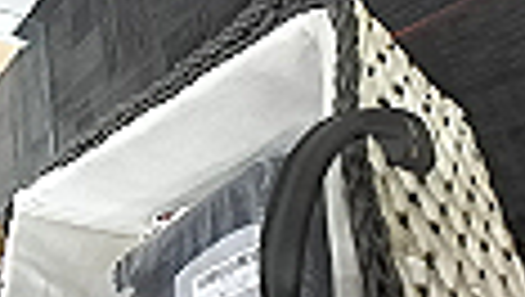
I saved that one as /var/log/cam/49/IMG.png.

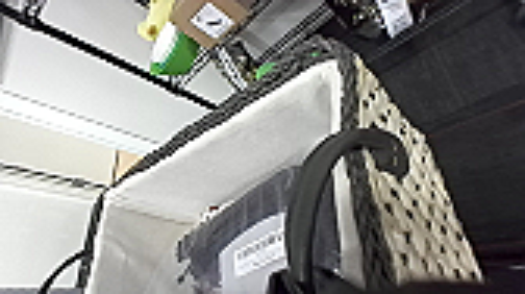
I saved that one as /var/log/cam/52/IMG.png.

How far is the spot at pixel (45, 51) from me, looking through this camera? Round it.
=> About 71cm
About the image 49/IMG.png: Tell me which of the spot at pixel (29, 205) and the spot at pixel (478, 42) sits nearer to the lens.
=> The spot at pixel (29, 205)
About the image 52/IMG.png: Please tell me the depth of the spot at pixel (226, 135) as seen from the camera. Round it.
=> About 24cm
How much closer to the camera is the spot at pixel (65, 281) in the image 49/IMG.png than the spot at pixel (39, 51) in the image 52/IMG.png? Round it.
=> 35cm
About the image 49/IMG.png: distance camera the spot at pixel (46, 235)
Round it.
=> About 36cm
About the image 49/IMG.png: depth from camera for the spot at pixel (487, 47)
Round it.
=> About 68cm
